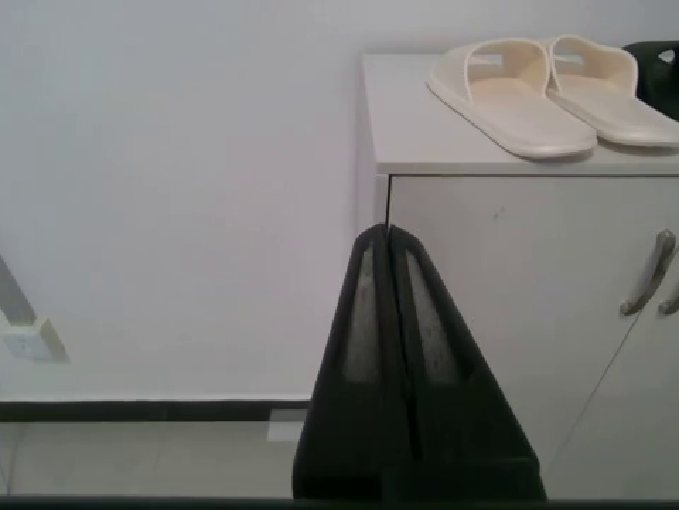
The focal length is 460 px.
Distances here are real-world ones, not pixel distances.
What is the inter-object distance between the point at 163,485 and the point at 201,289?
384 mm

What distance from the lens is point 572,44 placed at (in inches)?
14.26

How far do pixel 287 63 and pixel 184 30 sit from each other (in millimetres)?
111

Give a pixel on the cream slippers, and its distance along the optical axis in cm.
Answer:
[558,92], 35.5 cm

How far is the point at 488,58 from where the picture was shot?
37.0cm

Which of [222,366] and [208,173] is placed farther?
[222,366]

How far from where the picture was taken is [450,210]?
31.1 centimetres

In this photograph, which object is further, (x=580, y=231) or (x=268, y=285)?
(x=268, y=285)

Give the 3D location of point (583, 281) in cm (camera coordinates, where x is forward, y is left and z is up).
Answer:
(36.1, -19.4, -2.1)

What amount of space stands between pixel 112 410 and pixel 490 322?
2.498 ft

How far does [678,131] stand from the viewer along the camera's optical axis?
301mm

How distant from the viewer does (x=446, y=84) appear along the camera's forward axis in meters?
0.369

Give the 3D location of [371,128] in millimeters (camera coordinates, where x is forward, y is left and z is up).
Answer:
(327, -22, 90)

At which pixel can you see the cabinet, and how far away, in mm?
[563,284], 362 mm

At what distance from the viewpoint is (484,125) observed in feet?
1.062

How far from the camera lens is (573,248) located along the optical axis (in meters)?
0.340

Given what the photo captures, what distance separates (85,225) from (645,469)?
807 mm

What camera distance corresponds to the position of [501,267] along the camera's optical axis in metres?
0.346

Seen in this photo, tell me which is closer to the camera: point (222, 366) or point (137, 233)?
point (137, 233)
